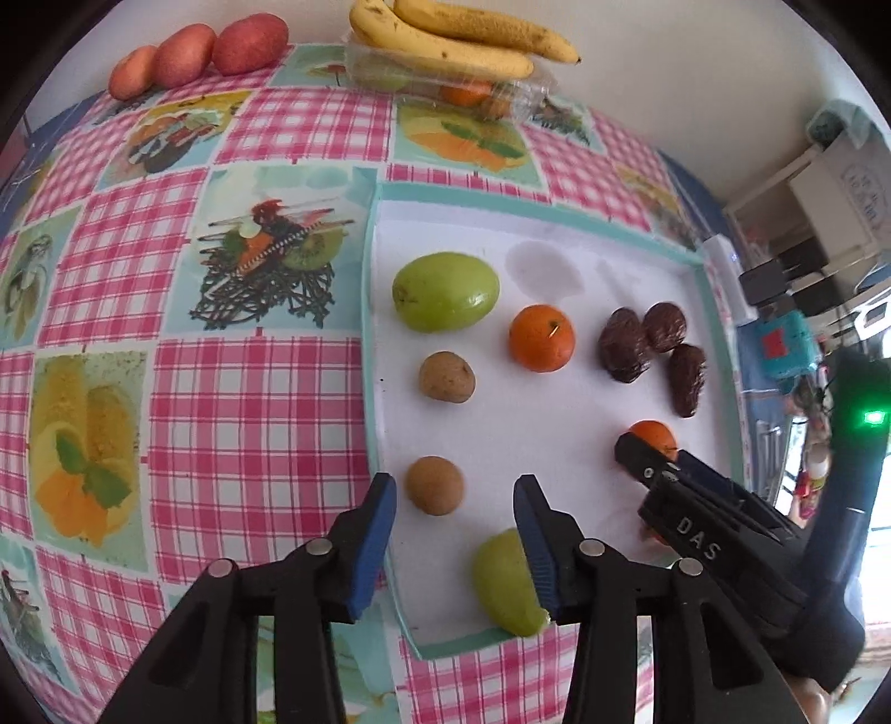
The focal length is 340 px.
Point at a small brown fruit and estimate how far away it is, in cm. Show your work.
Position in the image: (434, 483)
Opposite edges: (405, 485), (464, 485)
Span in pixels = 464 - 405 = 59 px
Real span ~ 2.5 cm
Depth = focal length * real span / span in pixels = 340 * 2.5 / 59 = 14.4 cm
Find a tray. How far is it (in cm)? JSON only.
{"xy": [555, 426], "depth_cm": 18.3}
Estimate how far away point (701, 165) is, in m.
0.37
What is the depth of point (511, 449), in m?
0.17
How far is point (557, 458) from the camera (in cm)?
18.0
